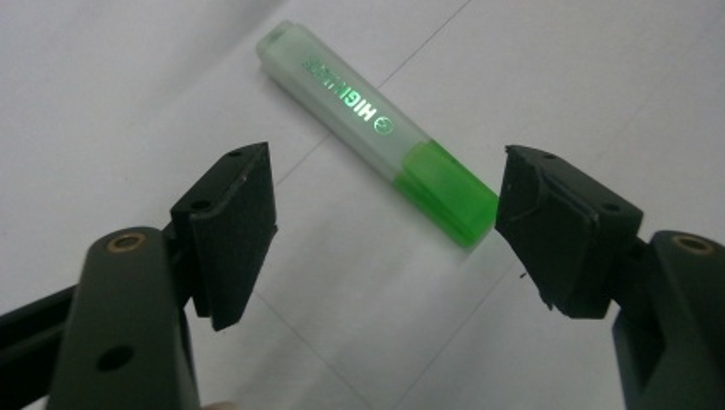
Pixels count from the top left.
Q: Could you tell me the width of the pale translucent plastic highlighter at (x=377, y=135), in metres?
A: 0.024
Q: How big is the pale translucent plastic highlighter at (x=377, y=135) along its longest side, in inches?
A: 4.8
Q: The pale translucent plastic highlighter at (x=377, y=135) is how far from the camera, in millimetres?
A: 147
